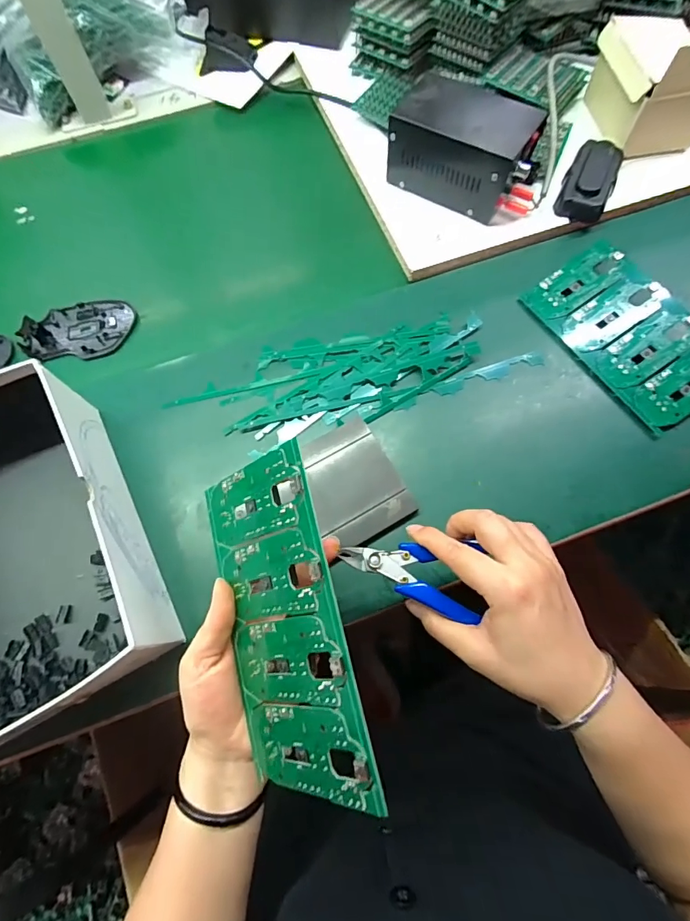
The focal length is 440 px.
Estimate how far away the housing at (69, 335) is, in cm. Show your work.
Opposite edges: (16, 335), (138, 320)
True size ≈ 13.2 cm
Size in the image = √((138 − 16)² + (335 − 320)²) = 123 px
Distance = focal length × true size ÷ size in the image = 440 × 13.2 ÷ 123 = 47.2 cm
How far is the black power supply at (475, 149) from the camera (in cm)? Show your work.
Opposite edges: (391, 114), (515, 166)
True size ≈ 14.4 cm
Size in the image = √((515 − 391)² + (166 − 114)²) = 134 px
Distance = focal length × true size ÷ size in the image = 440 × 14.4 ÷ 134 = 47.3 cm
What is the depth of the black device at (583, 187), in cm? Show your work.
Opposite edges: (608, 141), (570, 223)
True size ≈ 10.0 cm
Size in the image = √((608 − 570)² + (223 − 141)²) = 90 px
Distance = focal length × true size ÷ size in the image = 440 × 10.0 ÷ 90 = 48.9 cm
